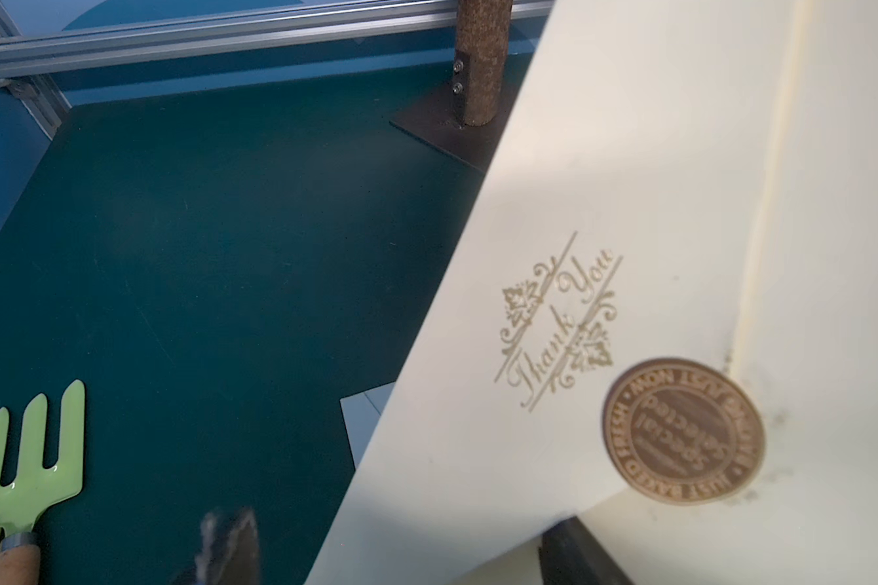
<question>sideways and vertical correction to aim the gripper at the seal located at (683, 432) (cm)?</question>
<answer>4.6 right, 3.2 up</answer>
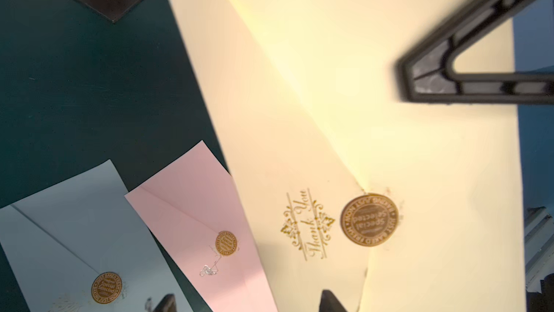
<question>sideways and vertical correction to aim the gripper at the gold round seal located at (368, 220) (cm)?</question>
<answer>5.7 right, 0.9 up</answer>
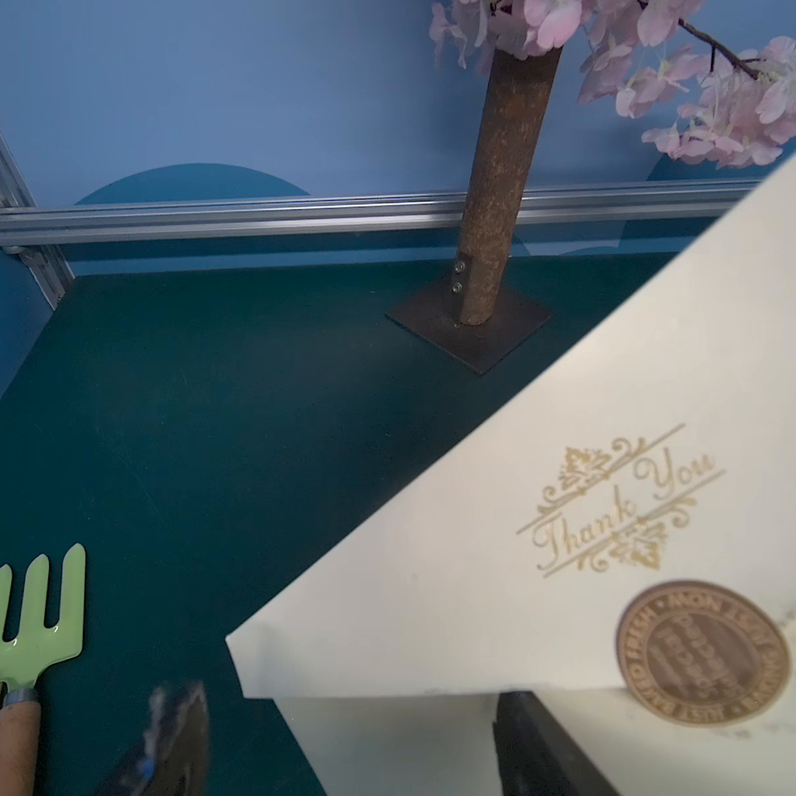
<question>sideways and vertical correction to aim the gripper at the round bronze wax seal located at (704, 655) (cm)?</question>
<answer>5.9 right, 2.4 up</answer>
